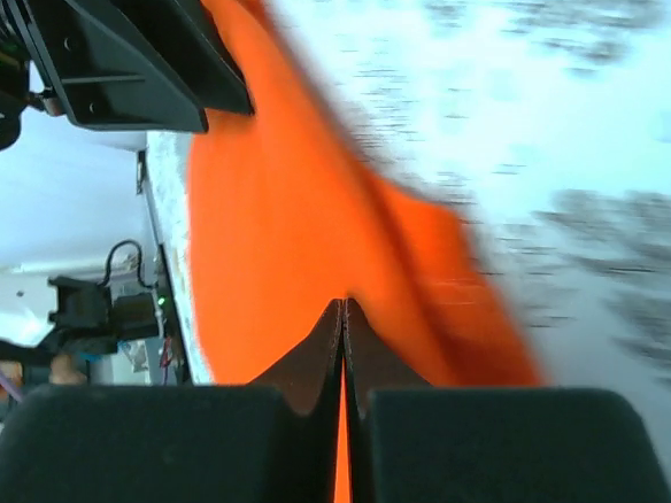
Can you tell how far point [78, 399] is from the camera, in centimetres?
Approx. 3.4 centimetres

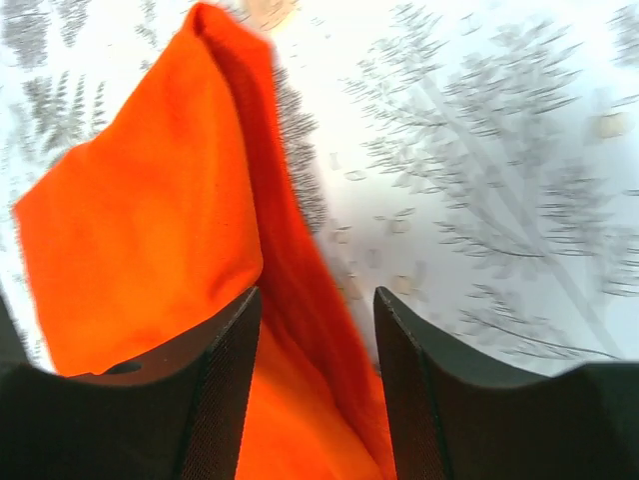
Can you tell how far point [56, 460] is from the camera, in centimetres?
Approx. 4.1 centimetres

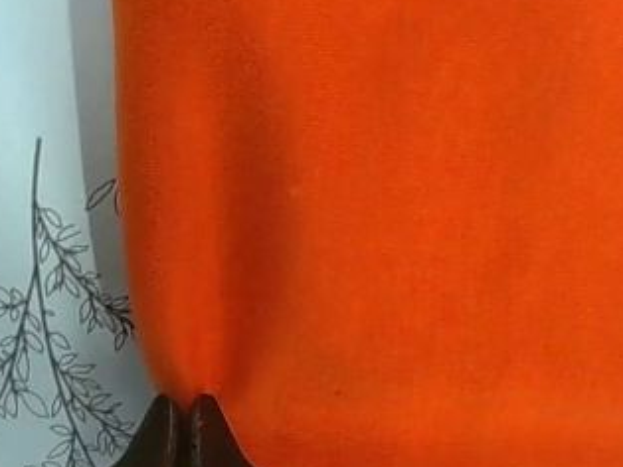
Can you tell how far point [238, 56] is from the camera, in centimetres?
Approx. 13.0 centimetres

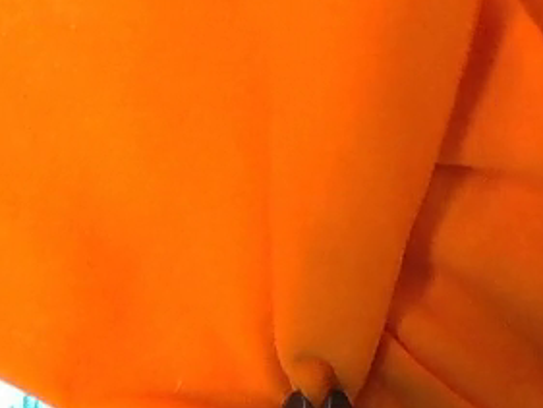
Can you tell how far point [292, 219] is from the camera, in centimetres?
Approx. 13.0 centimetres

